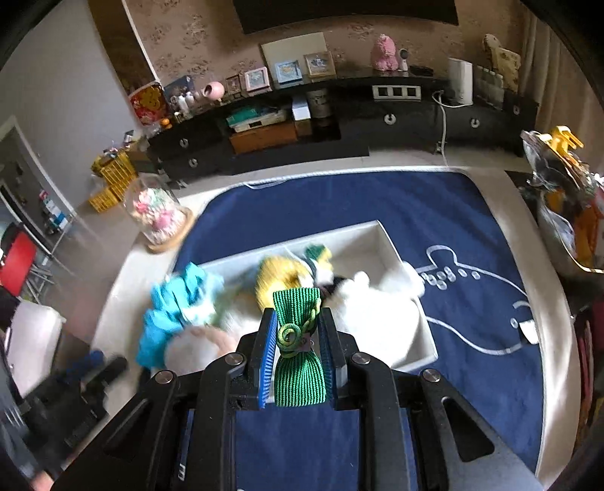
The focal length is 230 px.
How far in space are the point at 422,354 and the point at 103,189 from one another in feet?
8.26

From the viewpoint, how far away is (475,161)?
2.783 ft

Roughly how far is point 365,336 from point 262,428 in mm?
154

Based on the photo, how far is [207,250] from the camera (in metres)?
0.37

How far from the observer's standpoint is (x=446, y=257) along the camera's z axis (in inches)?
10.27

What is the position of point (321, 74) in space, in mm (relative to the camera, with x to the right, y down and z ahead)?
(133, -901, 890)

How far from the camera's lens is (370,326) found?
165 millimetres

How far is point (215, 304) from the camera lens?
0.797 feet

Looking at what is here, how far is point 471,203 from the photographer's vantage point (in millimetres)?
300

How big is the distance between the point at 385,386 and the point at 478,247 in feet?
1.00

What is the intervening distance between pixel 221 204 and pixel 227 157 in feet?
2.95

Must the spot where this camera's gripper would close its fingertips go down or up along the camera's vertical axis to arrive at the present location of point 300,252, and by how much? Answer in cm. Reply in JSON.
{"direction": "up", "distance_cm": 4.1}

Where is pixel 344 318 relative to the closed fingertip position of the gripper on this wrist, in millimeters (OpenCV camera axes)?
(38, 12, 45)

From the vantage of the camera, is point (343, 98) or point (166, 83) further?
point (166, 83)

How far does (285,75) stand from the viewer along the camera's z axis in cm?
92.2

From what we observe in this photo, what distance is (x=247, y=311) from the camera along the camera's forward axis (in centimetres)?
22.1

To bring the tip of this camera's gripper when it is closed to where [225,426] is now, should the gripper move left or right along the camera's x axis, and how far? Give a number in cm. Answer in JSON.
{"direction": "left", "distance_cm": 2.0}

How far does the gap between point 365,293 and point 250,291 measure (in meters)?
0.12

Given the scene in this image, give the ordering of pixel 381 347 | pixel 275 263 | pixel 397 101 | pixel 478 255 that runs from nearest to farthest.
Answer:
pixel 381 347
pixel 275 263
pixel 478 255
pixel 397 101

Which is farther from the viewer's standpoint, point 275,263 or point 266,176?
point 266,176

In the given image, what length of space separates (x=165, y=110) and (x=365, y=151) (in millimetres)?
1455

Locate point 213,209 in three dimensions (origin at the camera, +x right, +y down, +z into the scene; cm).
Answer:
(-16.1, -9.1, 43.6)

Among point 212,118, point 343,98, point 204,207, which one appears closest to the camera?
point 204,207

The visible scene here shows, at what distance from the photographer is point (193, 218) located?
1.456 feet

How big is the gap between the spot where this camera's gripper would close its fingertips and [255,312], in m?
0.10

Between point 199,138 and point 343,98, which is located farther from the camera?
point 199,138

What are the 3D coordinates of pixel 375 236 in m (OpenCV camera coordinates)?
(0.101, -0.024, 0.278)
